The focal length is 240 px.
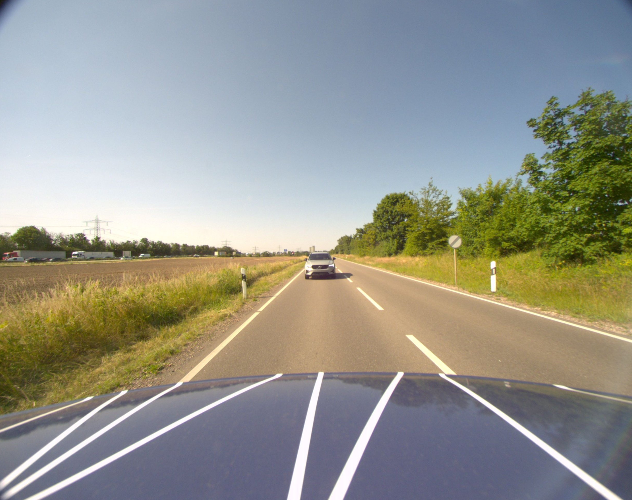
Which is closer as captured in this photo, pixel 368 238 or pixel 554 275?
pixel 554 275

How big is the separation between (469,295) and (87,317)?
10777mm

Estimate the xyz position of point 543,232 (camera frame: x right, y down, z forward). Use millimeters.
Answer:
(9678, -710, 9776)

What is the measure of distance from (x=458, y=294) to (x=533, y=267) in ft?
14.7

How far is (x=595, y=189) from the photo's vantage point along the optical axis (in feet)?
24.2

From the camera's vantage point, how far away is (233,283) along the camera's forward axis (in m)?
10.9

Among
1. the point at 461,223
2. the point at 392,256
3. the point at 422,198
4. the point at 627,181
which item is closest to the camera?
the point at 627,181

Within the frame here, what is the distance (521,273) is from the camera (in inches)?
373

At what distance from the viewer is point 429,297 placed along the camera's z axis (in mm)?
8107

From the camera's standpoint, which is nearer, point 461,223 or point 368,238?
point 461,223

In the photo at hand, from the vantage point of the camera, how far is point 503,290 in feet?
26.4

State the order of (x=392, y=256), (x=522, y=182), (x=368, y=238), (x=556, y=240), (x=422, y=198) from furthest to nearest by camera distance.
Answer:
(x=368, y=238)
(x=392, y=256)
(x=422, y=198)
(x=522, y=182)
(x=556, y=240)

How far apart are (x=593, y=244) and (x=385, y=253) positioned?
2280 cm

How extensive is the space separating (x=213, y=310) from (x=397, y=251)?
25.6m

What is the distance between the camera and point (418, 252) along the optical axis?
906 inches

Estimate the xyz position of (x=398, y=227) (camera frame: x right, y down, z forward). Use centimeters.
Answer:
(1033, -268, 2902)

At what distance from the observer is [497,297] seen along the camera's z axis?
779 cm

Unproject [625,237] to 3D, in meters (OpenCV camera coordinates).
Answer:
(9.27, -0.38, 6.82)

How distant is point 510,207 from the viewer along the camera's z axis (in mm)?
12994

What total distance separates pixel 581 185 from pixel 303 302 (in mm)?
10358

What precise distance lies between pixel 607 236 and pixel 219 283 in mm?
14626

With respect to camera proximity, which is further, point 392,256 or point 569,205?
point 392,256

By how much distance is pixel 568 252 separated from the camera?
816 centimetres
